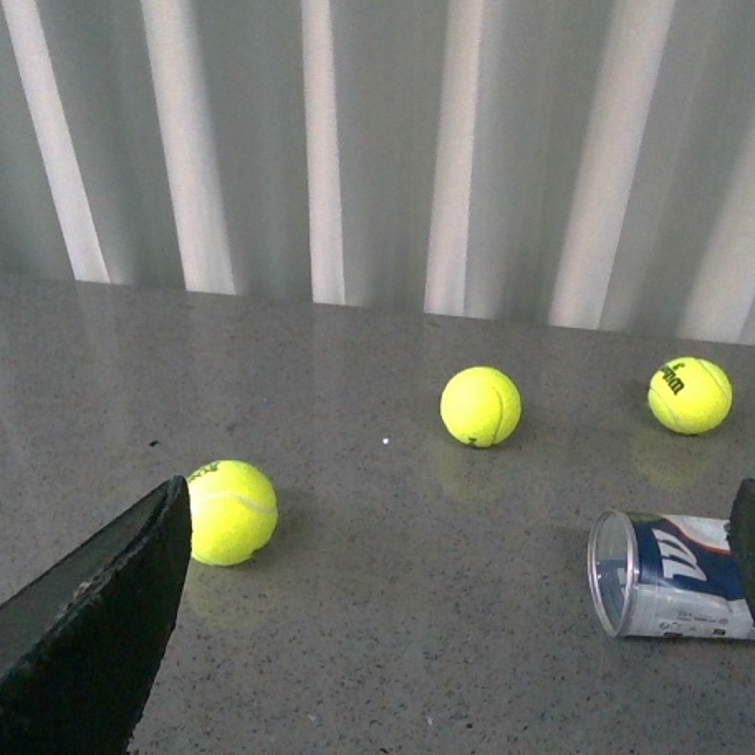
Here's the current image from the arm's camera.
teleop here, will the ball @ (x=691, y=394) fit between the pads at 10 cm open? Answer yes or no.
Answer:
yes
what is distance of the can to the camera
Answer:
36.5 cm
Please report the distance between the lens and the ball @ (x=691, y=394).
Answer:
55.8 cm
